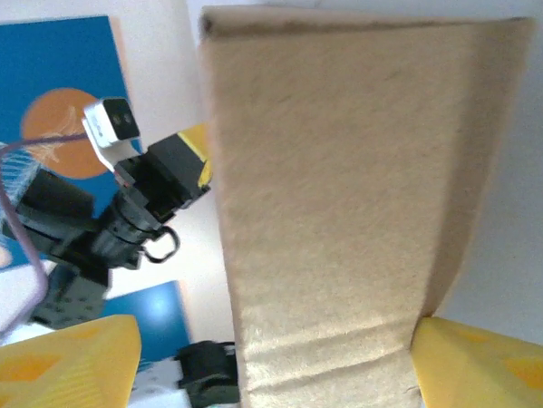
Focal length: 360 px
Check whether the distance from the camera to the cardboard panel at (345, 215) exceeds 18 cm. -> No.
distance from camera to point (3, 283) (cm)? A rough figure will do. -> 67
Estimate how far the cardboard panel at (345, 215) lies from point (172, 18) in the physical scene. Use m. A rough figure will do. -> 0.69
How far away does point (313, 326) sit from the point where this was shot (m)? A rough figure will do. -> 0.09
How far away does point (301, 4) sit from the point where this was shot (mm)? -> 240
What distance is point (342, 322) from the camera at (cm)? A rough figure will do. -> 9
